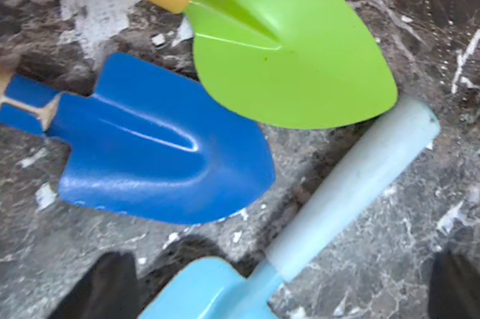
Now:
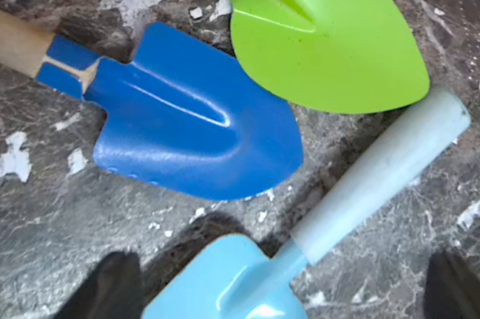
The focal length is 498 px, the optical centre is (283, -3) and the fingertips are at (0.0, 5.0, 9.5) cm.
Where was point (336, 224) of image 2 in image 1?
[311, 239]
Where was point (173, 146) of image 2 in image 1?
[140, 174]
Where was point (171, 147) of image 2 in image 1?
[138, 175]
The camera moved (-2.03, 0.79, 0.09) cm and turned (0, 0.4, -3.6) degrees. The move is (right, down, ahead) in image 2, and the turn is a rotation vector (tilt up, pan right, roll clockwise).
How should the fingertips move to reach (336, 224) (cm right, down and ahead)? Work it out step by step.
In image 1: (311, 239)
Lens distortion: small
Corrected for the turn = (311, 239) rotated by (0, -0.4, 3.6) degrees = (292, 240)
Parallax in x = 292 − 336 = -44 px
Pixels from centre = 292 − 283 = 9 px
Depth = (focal length × move right − pixels from centre × move ahead) / parallax = (498 × (-2.03) − 9 × 0.09) / (-44) = (-1010.94 − 0.81) / (-44) = -1011.75 / (-44) = 23.0 cm
Right of the camera ≈ 2.4 cm
Down from the camera ≈ 9.8 cm
Offset = (right, down, depth) − fingertips = (2.4, 9.8, 23.0) − (0.0, 5.0, 9.5) = (2.4, 4.8, 13.5) cm
Would the fingertips close on that exact spot? no
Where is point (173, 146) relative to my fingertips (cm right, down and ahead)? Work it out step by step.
In image 1: (140, 174)
Lens distortion: small
Corrected for the turn = (140, 174) rotated by (0, -0.4, 3.6) degrees = (125, 165)
Parallax in x = 125 − 173 = -48 px
Pixels from centre = 125 − 283 = -158 px
Depth = (focal length × move right − pixels from centre × move ahead) / parallax = (498 × (-2.03) − (-158) × 0.09) / (-48) = (-1010.94 − (-14.22)) / (-48) = -996.72 / (-48) = 20.8 cm
Right of the camera ≈ -4.6 cm
Down from the camera ≈ 5.8 cm
Offset = (right, down, depth) − fingertips = (-4.6, 5.8, 20.8) − (0.0, 5.0, 9.5) = (-4.6, 0.8, 11.3) cm
Would the fingertips close on that exact spot? no
